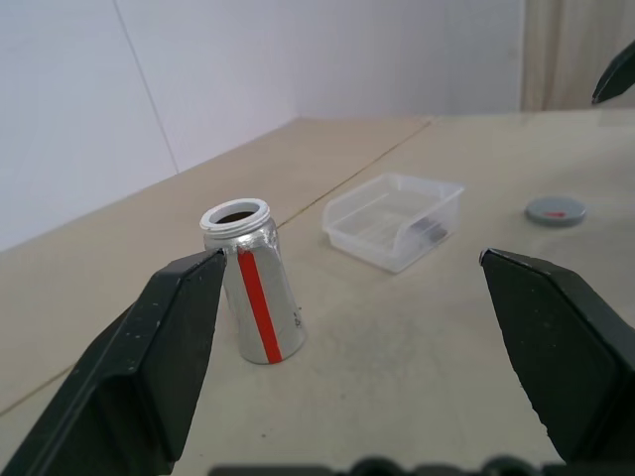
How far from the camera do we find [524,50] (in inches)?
39.29

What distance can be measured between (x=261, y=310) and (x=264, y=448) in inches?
3.35

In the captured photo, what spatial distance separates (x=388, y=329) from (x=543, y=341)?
226mm

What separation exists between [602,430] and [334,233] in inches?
13.33

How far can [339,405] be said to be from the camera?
0.249 meters

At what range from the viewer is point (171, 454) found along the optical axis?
6.8 cm

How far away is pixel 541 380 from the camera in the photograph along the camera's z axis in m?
0.077

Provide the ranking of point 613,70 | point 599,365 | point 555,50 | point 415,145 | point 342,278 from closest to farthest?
point 599,365, point 613,70, point 342,278, point 415,145, point 555,50

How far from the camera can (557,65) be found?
976 millimetres

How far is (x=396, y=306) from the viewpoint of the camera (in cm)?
31.6

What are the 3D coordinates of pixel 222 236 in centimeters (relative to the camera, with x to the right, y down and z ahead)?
(-5.9, -0.2, 24.4)

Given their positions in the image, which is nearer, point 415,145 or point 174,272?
point 174,272

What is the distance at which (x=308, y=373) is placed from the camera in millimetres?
277

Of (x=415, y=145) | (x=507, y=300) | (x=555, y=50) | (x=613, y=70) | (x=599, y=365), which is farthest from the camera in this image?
(x=555, y=50)

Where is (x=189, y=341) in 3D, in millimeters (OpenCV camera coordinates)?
(-25, 20, 75)

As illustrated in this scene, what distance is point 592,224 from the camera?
1.139ft

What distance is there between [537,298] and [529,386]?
0.019 m

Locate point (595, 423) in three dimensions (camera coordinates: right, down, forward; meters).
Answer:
(0.045, 0.030, 0.063)

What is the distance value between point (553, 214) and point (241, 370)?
1.020 feet

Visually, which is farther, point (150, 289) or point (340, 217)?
point (340, 217)

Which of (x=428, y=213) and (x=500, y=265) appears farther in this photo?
(x=428, y=213)

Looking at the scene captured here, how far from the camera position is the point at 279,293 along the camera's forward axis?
0.897ft
